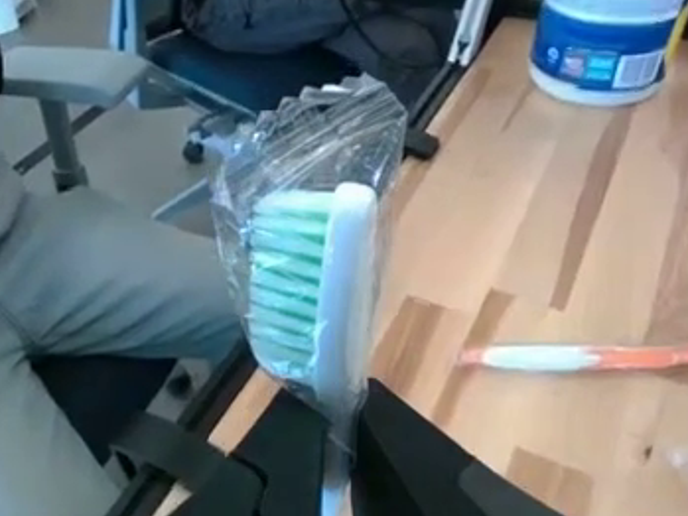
**I wonder if pixel (588,77) is further away from the camera than pixel (442,351). (yes/no)**
yes

**Let me check the distance from the orange-handled toothbrush at pixel (647,355) to pixel (645,217).**
A string stretched from the orange-handled toothbrush at pixel (647,355) to pixel (645,217) would measure 125 millimeters.

**between pixel (560,511) and the orange-handled toothbrush at pixel (647,355) which is further from camera**
Out of pixel (560,511) and the orange-handled toothbrush at pixel (647,355), the one further from the camera is the orange-handled toothbrush at pixel (647,355).

**Compute the depth of pixel (271,79) in camera coordinates.**
The distance between the camera and pixel (271,79) comes out to 1288 millimeters.

**Depth estimate for pixel (142,50), please.**
From where the picture was taken, pixel (142,50) is about 1305 millimeters away.

